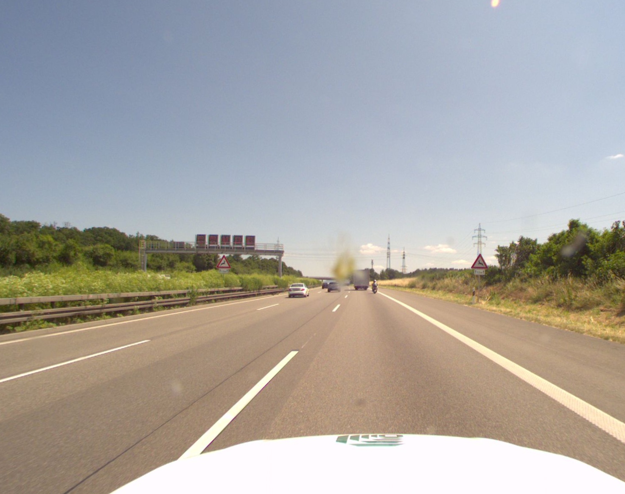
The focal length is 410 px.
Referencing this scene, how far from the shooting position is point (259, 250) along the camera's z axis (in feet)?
211

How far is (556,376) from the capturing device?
5.71 metres

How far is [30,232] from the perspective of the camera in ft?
165

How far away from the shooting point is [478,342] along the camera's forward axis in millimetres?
9305

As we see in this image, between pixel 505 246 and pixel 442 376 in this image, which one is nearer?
pixel 442 376

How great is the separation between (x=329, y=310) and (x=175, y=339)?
11.1m

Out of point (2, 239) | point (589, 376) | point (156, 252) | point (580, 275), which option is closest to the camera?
point (589, 376)

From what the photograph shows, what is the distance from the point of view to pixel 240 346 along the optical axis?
33.1ft

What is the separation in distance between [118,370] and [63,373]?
863 millimetres

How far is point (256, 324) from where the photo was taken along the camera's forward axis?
15.3 metres

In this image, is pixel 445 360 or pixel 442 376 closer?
pixel 442 376

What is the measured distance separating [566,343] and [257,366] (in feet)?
22.6

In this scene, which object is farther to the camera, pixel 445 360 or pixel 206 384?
pixel 445 360

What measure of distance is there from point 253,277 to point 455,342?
33.8 m

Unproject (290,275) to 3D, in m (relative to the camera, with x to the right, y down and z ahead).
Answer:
(-3.19, 4.83, 69.78)

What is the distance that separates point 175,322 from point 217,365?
33.2 feet

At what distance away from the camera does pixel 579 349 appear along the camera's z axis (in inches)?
311

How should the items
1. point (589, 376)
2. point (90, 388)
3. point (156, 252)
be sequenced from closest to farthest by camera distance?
1. point (589, 376)
2. point (90, 388)
3. point (156, 252)

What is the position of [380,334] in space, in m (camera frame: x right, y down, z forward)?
(1.97, 2.44, 11.28)

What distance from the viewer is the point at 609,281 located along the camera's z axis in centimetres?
1586

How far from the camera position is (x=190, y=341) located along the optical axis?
11212 millimetres

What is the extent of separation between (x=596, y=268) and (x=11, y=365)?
73.6 feet

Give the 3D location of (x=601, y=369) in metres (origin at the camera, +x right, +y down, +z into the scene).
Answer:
(4.78, 1.98, 6.11)
